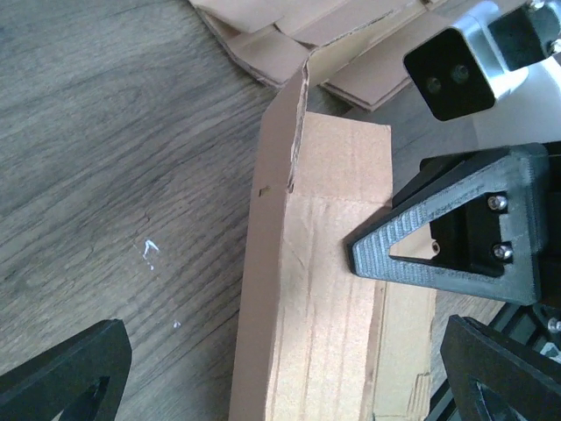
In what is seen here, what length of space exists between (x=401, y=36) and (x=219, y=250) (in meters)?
0.301

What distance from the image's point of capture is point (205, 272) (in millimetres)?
275

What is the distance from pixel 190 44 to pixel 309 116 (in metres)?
0.210

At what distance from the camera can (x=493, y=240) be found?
14.5 cm

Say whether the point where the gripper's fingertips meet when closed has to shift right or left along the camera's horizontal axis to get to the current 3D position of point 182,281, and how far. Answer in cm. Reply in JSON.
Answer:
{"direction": "left", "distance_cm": 8.0}

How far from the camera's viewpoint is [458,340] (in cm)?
8.7

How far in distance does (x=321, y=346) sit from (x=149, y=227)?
180 millimetres

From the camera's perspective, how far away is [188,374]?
10.11 inches

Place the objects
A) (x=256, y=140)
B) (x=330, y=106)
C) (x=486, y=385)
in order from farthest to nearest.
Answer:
(x=330, y=106) → (x=256, y=140) → (x=486, y=385)

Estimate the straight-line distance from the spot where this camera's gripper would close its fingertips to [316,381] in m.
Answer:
0.060

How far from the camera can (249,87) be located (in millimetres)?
318

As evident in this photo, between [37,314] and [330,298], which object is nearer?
[330,298]

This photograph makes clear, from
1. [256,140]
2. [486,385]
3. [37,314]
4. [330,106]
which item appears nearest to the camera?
[486,385]

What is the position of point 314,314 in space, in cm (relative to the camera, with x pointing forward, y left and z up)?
(14.2, -1.2, -4.2)

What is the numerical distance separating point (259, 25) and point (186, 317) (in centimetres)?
25.3

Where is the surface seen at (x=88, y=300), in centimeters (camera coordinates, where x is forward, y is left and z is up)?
(24.6, 14.2, -6.3)

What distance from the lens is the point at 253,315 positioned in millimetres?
158

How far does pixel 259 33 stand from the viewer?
0.324 metres

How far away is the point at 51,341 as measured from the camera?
0.771 ft

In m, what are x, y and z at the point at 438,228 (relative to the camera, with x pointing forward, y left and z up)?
(0.174, -0.079, -0.008)

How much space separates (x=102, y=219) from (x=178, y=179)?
6.5 centimetres

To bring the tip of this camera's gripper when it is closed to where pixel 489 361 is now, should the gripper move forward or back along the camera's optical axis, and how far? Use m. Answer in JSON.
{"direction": "back", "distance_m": 0.021}

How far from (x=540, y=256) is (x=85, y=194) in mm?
285

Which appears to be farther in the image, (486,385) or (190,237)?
(190,237)

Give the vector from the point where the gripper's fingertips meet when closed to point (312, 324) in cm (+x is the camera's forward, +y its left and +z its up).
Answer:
(4.6, -1.1, -1.1)

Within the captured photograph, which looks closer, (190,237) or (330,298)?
(330,298)

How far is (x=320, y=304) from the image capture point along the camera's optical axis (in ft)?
0.466
